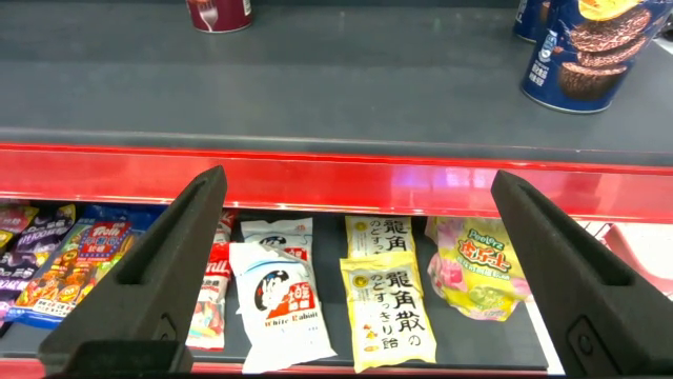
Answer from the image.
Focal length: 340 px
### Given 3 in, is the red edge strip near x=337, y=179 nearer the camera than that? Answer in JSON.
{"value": false}

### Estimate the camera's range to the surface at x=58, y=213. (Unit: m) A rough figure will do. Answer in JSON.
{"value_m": 0.58}

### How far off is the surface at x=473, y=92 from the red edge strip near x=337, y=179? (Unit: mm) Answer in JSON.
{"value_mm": 123}

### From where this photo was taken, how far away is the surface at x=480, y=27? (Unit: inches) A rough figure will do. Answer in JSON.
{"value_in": 13}

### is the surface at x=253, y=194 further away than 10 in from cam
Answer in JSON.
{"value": false}

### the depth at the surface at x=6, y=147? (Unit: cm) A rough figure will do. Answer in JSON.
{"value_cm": 19}

